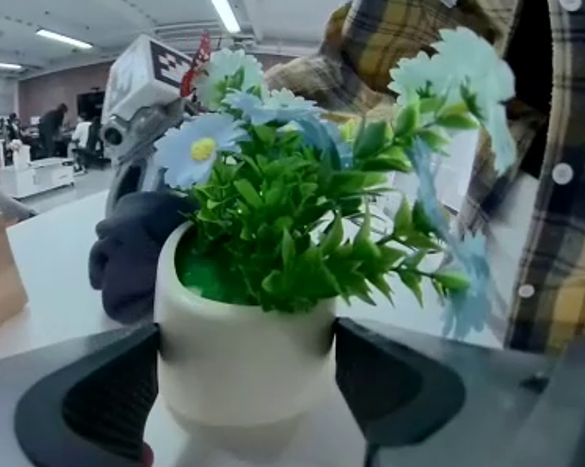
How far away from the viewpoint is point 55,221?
8.81 inches

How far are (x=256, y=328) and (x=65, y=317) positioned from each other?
0.157 m

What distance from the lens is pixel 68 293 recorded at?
13.5cm

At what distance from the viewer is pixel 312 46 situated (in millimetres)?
3844

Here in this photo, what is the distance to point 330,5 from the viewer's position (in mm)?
2538

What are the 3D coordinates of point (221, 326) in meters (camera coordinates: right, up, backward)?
(-0.020, -0.028, -0.066)

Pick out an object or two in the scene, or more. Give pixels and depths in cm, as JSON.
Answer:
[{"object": "small cream flower pot", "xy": [243, 350], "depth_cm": 6.9}]

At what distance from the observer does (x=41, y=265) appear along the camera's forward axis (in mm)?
148

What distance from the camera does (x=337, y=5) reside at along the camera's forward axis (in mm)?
2522

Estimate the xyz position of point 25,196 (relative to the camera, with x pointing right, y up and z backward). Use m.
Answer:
(-3.236, 0.379, -1.761)

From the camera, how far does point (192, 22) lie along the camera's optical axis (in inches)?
115.91

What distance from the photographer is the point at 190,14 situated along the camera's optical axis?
269.7cm
